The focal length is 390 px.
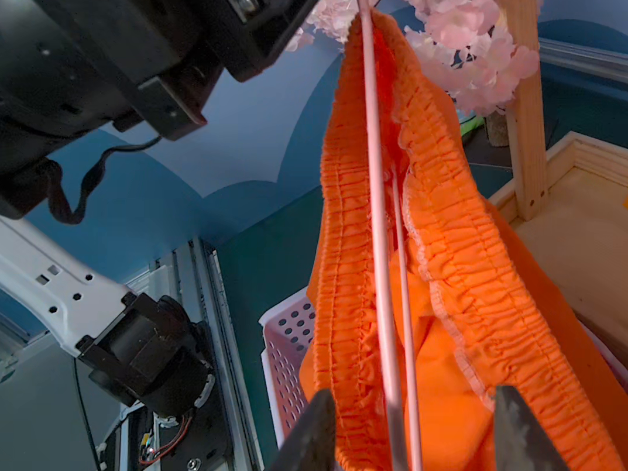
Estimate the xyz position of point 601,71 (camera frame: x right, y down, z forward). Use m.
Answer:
(0.478, -0.255, 0.548)

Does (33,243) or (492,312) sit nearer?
(492,312)

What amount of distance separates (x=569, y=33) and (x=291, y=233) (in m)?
0.617

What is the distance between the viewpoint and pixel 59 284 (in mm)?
431

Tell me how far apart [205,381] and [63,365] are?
0.972 ft

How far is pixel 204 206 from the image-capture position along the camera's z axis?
31.44 inches

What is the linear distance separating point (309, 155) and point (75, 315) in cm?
47.2

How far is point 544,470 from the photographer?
2.51 inches

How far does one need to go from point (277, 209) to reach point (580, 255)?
0.574m

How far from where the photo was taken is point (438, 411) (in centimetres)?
20.9

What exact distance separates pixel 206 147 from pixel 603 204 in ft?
2.125

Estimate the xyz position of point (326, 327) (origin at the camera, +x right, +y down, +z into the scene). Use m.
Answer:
(0.010, 0.046, 0.229)

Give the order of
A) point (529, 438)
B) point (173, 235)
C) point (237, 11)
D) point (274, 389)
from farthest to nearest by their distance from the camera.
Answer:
point (173, 235) > point (274, 389) > point (237, 11) > point (529, 438)

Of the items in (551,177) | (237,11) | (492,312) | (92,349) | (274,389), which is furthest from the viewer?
(551,177)

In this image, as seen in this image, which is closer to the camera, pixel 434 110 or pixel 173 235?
pixel 434 110

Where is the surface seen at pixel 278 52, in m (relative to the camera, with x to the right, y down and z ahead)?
(-0.012, -0.062, 0.143)

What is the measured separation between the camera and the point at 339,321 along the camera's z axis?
22.9cm

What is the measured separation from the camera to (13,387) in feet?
2.393

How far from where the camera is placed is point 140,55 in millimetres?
120

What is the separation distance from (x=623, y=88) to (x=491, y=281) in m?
0.639

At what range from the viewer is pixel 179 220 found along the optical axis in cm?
80.3

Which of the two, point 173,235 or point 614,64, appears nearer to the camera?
point 614,64

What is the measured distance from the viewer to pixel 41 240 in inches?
16.79
